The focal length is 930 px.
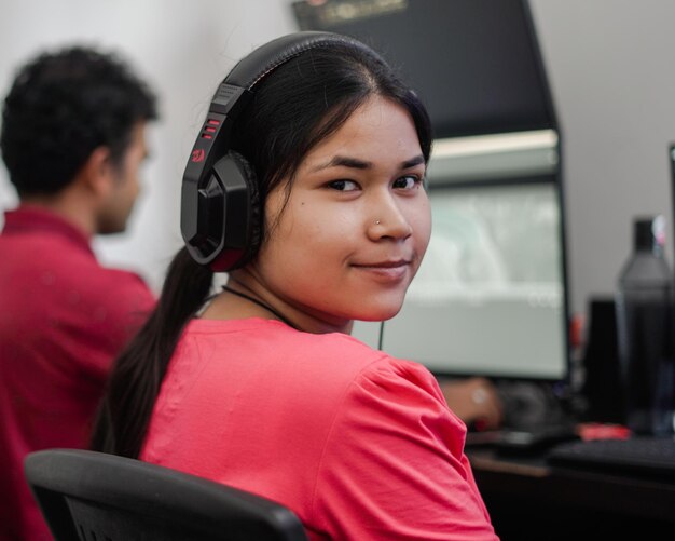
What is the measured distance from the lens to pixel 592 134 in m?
1.82

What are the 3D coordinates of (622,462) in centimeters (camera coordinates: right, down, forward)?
(37, 25, 118)

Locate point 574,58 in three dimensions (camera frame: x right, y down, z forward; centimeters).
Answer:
(47, -42, 184)

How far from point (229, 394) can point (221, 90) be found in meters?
0.30

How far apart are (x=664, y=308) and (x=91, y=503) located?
42.0 inches

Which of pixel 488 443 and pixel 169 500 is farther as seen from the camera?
pixel 488 443

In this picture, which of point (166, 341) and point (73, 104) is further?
point (73, 104)

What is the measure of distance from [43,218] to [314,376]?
3.65 ft

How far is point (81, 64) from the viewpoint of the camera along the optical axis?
1843 millimetres

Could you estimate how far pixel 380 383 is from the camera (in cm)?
73

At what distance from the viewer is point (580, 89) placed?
1.83m

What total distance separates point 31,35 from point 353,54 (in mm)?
2202

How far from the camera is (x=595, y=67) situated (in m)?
1.81

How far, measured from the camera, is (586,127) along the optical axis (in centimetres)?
183

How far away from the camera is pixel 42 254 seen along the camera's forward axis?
159 centimetres

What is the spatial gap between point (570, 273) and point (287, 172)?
0.99 m

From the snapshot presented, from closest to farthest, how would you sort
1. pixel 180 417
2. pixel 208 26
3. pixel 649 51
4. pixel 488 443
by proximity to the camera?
pixel 180 417
pixel 488 443
pixel 649 51
pixel 208 26

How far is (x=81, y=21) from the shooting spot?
2822 millimetres

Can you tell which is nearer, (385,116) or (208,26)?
(385,116)

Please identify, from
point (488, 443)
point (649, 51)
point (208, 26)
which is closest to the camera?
point (488, 443)

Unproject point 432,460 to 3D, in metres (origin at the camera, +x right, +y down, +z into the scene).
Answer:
(0.08, 0.15, 0.74)

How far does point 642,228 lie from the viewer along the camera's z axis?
1.52 m

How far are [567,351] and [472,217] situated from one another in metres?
0.30
